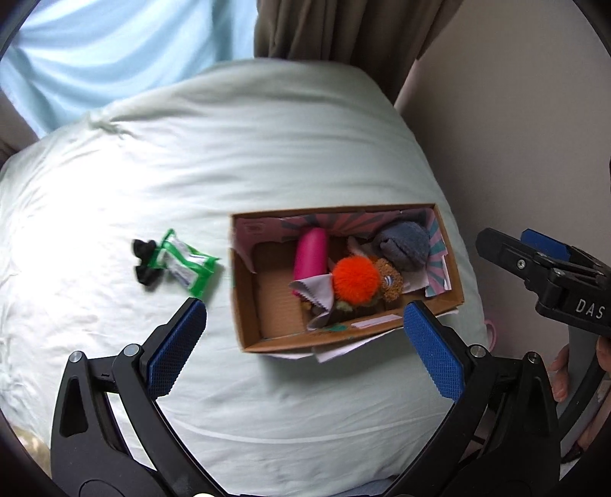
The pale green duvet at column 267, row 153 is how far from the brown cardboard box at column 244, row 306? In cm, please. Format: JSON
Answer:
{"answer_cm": 30.7}
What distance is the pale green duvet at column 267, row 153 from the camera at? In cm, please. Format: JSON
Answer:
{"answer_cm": 45.2}
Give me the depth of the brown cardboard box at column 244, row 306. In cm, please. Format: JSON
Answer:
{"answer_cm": 28.2}
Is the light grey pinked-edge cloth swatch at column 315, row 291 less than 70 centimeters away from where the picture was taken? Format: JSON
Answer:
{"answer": true}
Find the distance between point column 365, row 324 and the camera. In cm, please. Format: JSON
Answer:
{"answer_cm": 29.2}
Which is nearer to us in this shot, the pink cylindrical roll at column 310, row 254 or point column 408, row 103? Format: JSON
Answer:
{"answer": "pink cylindrical roll at column 310, row 254"}
